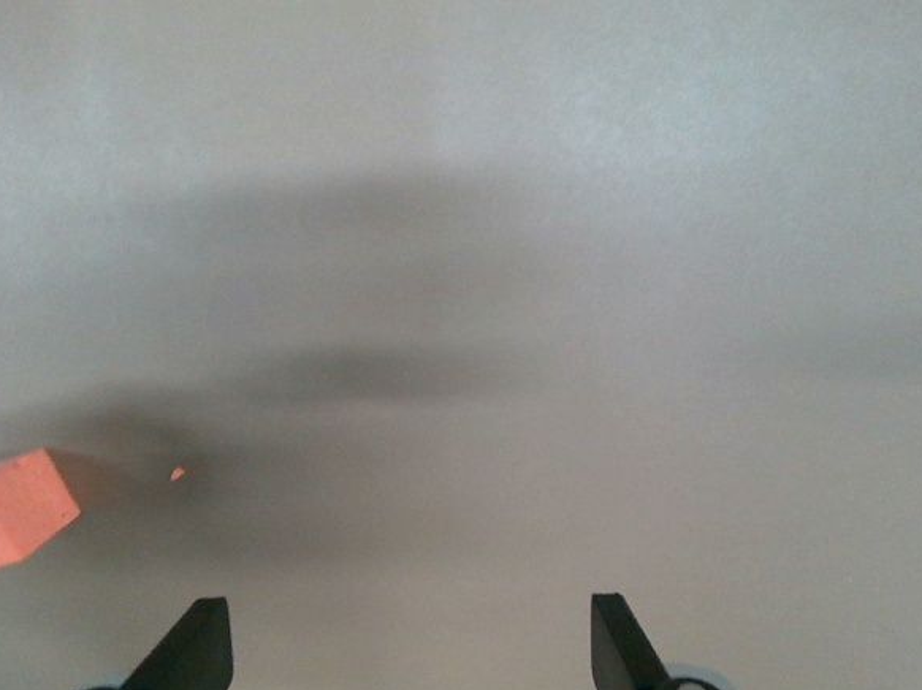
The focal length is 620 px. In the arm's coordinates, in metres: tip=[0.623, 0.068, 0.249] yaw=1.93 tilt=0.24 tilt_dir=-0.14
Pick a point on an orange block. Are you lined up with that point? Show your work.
Orange block: at (13, 502)
Where the gripper would land: (477, 346)
Error right in the picture ~ -0.319 m
Error up in the picture ~ -0.102 m
Picture right, in the arm's axes = (cos(yaw), sin(yaw)) = (cos(1.93), sin(1.93)) = (-0.352, 0.936)
Picture up, in the arm's axes = (-sin(yaw), cos(yaw)) = (-0.936, -0.352)
Move = error right * picture right + error up * picture up = -0.319 * (-0.352, 0.936) + (-0.102) * (-0.936, -0.352) = (0.208, -0.263) m
Goal = tip + move = (0.623, 0.068) + (0.208, -0.263) = (0.831, -0.195) m
Length of the move = sqrt(0.208**2 + (-0.263)**2) = 0.335 m
Lined up (within 0.02 m)? 0.335 >= 0.02, so no
